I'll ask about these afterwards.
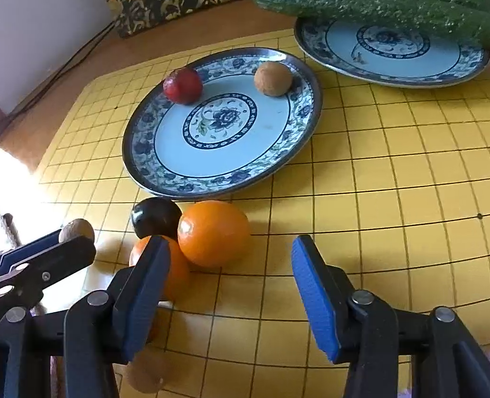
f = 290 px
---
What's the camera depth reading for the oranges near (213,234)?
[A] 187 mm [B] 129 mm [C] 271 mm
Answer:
[B]
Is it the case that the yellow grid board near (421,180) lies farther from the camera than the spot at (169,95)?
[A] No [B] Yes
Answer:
[A]
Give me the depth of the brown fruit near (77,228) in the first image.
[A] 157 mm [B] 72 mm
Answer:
[A]
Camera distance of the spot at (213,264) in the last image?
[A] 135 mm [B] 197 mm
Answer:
[A]
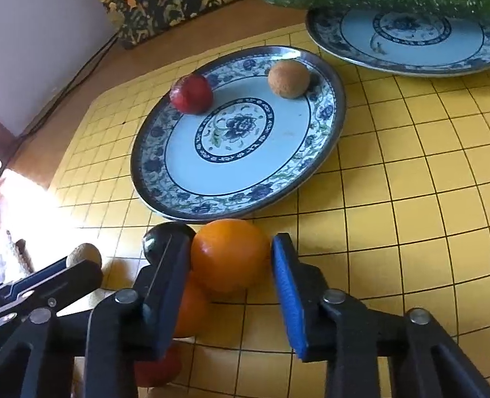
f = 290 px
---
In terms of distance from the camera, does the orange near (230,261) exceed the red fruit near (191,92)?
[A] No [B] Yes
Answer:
[A]
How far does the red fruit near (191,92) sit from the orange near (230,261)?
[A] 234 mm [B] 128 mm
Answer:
[B]
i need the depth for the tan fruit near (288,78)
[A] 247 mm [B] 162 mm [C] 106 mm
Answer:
[B]
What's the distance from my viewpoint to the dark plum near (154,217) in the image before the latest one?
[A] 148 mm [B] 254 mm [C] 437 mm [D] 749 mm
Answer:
[A]
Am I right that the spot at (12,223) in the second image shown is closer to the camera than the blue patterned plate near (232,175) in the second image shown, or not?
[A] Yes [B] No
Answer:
[B]
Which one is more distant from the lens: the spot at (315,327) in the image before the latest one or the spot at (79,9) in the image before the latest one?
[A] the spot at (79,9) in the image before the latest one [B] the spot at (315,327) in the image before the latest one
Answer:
[A]
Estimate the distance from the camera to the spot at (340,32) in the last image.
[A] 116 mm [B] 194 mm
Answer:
[B]
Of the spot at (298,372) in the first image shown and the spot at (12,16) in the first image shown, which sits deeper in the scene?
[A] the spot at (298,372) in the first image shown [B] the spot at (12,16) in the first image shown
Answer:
[B]
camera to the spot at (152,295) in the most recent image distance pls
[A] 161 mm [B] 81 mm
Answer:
[B]
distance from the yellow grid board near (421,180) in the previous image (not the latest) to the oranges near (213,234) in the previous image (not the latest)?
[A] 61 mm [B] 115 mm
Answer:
[B]
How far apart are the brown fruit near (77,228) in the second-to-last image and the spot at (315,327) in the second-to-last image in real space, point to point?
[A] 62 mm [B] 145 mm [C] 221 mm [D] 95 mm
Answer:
[B]
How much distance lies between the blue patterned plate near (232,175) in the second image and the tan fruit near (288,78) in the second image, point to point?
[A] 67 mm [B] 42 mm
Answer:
[A]
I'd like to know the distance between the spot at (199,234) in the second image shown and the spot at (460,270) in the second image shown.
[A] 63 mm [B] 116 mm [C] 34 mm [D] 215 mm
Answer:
[B]
